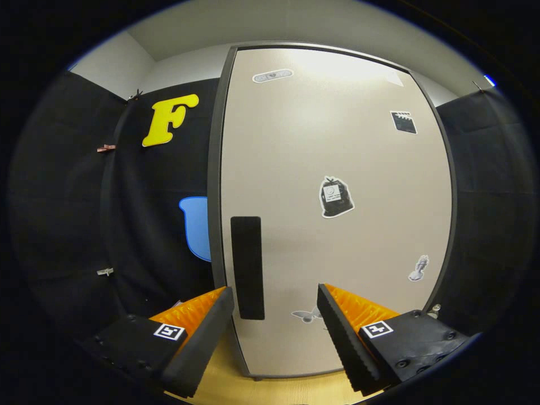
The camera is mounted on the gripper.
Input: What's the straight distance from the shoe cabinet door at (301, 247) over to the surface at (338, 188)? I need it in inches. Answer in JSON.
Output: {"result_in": 3.4}
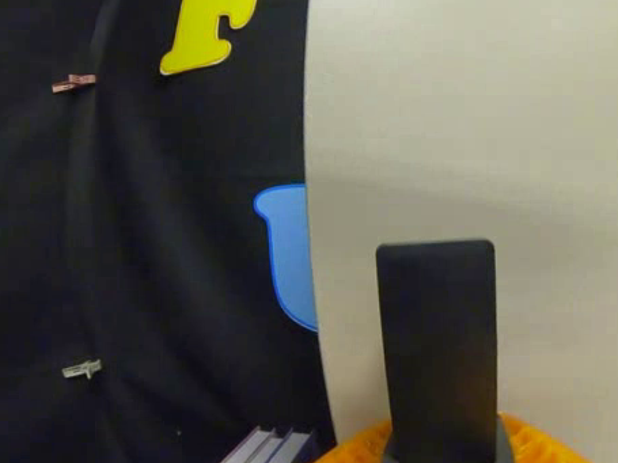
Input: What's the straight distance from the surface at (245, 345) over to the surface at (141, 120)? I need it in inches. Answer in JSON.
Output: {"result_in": 22.6}
